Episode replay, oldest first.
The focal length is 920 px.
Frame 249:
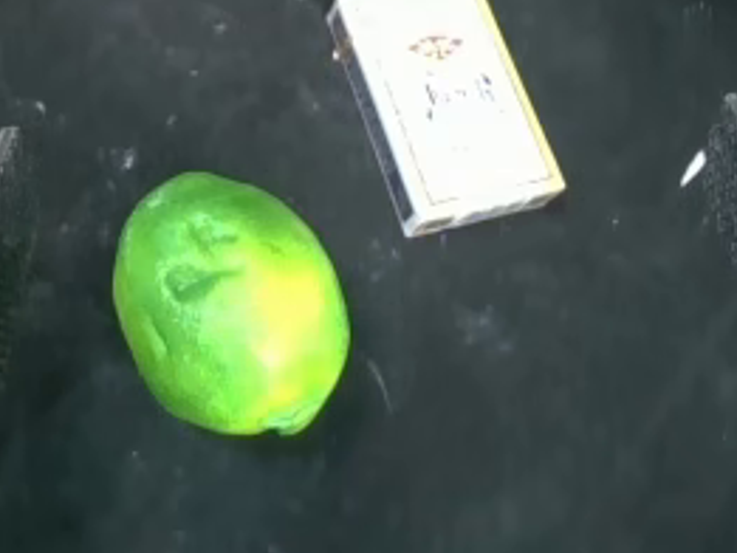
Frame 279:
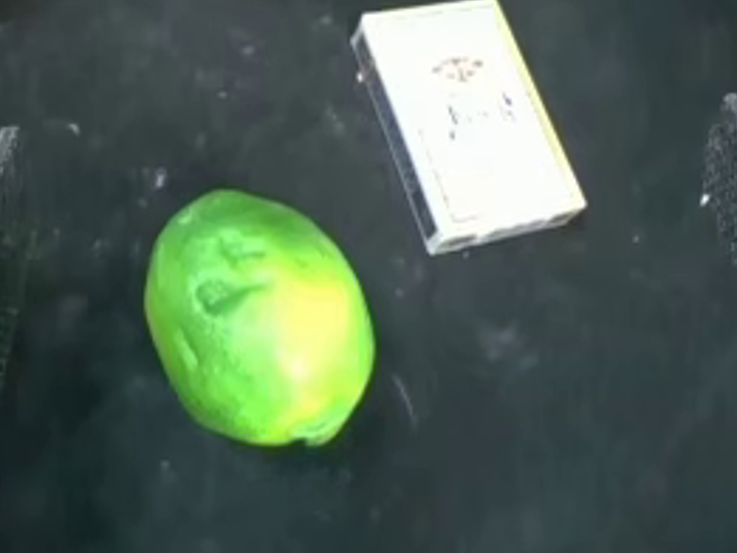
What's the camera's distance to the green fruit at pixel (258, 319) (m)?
0.255 meters
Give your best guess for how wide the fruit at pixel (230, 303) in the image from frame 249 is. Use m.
0.067 meters
